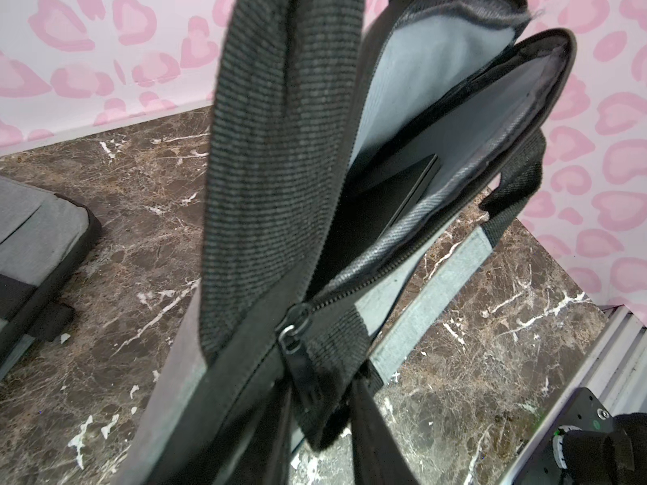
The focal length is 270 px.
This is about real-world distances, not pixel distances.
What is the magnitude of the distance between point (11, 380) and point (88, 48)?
41.4 centimetres

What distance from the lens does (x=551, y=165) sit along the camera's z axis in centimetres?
53.8

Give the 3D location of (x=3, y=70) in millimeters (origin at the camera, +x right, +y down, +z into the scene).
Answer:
(-425, -214, 356)

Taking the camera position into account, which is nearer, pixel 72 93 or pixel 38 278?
pixel 38 278

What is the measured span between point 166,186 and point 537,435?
64.6 centimetres

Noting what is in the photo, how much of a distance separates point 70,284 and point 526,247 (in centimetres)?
74.2

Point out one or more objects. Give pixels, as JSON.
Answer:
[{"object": "dark laptop", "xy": [400, 185]}, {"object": "black handle strap", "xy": [333, 348]}]

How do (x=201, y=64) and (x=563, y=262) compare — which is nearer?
(x=201, y=64)

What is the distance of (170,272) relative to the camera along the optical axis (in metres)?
0.372

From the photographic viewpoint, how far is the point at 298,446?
0.098 m

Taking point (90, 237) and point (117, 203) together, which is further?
point (117, 203)

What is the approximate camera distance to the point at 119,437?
28.8cm

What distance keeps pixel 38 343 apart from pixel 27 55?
354mm

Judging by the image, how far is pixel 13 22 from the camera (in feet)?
1.085

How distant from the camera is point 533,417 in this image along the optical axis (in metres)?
0.394

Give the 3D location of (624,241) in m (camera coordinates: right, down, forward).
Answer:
(0.541, -0.001, 0.492)

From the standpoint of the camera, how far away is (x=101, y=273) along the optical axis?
35.3cm

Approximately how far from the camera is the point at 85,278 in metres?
0.346
